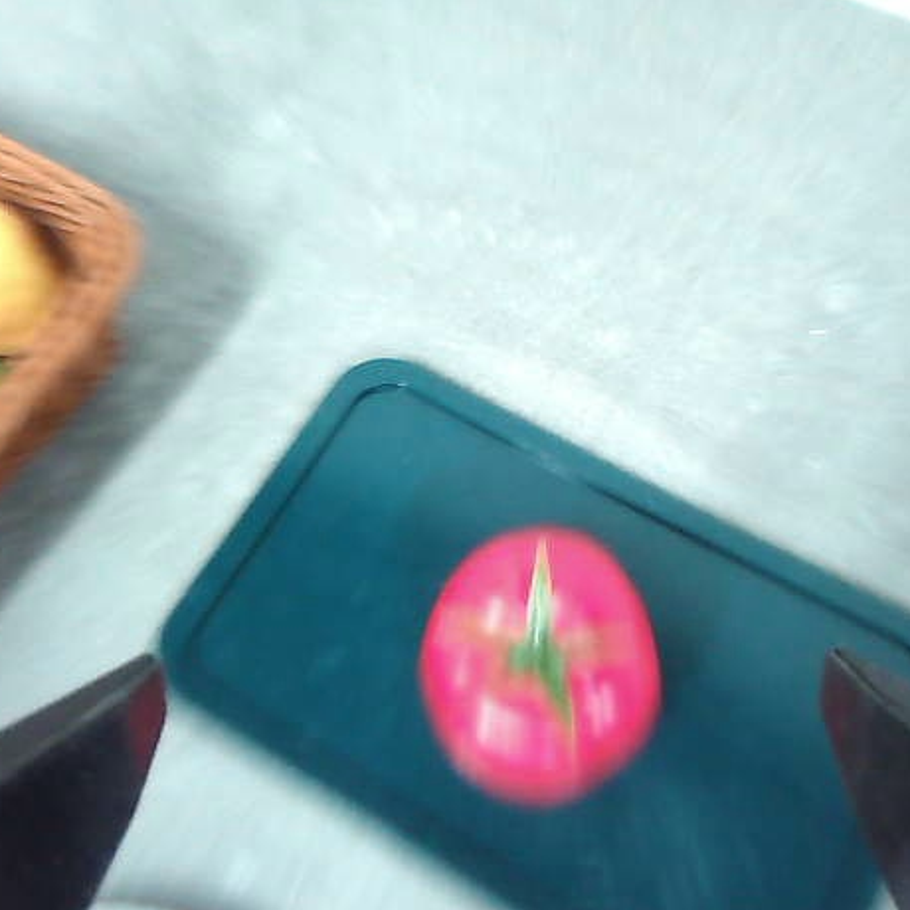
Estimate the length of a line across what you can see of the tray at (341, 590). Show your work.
Real size ≈ 15.3 cm
Edge pixels: (465, 873), (657, 489)
Apparent size = √((657 - 465)² + (873 - 489)²) = 429 px
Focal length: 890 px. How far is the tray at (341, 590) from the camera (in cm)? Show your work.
Distance = focal length · real size / apparent size = 890 · 15.3 / 429 = 31.7 cm
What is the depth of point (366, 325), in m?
0.383
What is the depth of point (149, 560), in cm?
35.0
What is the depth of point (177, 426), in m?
0.370
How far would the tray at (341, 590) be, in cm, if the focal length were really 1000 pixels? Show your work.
Distance = focal length · real size / apparent size = 1000 · 15.3 / 429 = 35.7 cm
